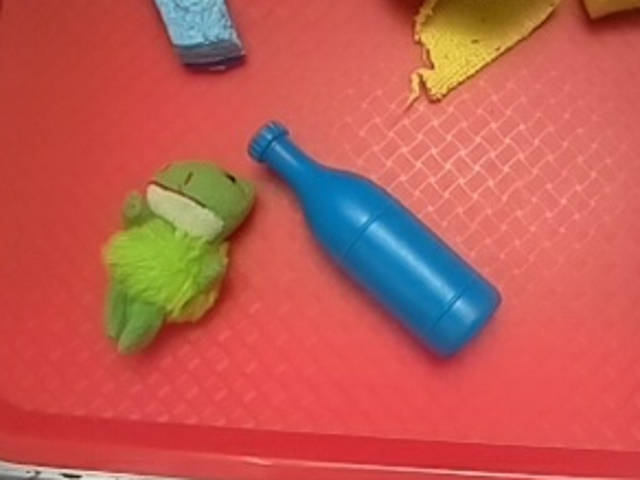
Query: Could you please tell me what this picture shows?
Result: The picture shows a green plush toy and a blue toy-like bottle lying on a red tray, with parts of a light blue object and some yellow material at the top edge.
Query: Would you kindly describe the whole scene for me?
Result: A red tray with a woven-pattern texture fills most of the view. A green plush toy with a fluffy body lies on the left, and a blue bottle lies diagonally near the middle. At the top, a light blue item and a piece of yellow material with a ragged edge are partly visible.
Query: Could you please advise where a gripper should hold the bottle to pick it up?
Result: Around the narrow neck
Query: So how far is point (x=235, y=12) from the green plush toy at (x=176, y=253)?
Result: 11.2 cm
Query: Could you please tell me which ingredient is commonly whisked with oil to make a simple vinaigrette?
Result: Vinegar
